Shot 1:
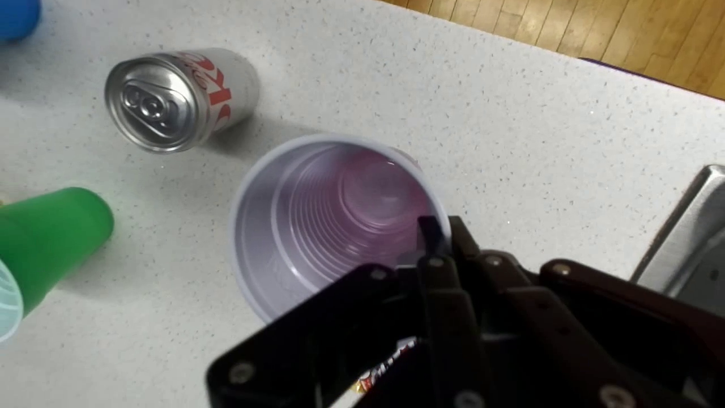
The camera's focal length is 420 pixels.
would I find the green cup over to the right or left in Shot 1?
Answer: Left.
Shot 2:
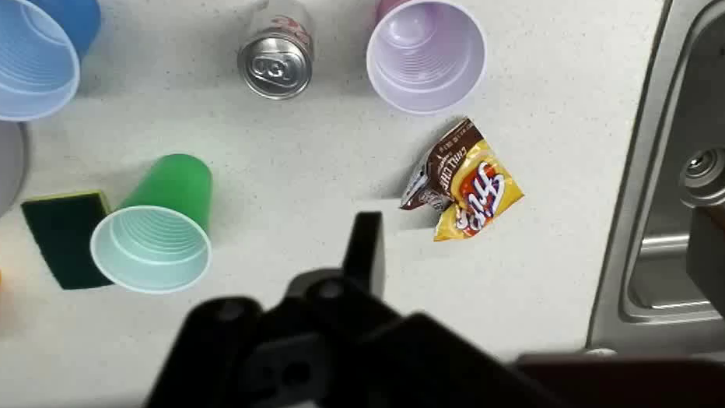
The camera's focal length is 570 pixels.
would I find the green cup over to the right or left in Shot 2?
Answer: Left.
